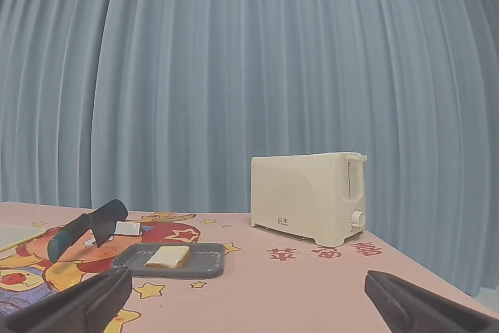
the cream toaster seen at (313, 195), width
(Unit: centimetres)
roughly 14.6 centimetres
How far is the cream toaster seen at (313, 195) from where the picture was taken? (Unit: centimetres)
roughly 41.9 centimetres
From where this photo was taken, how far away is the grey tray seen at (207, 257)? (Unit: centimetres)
roughly 35.8 centimetres
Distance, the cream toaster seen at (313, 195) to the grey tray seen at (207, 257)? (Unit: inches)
roughly 7.9 inches
